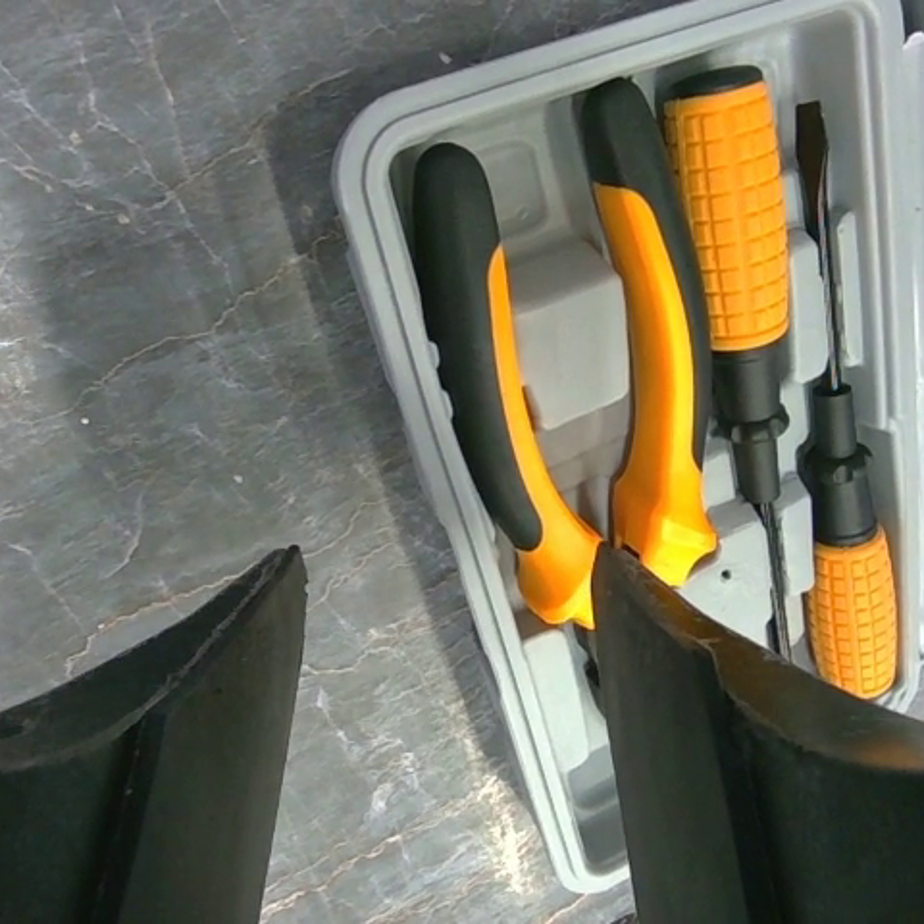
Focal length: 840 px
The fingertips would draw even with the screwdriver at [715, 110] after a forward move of 7.3 cm.
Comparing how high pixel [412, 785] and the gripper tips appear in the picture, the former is lower.
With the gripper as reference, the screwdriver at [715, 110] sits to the right.
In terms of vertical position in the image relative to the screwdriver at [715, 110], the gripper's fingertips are further down.
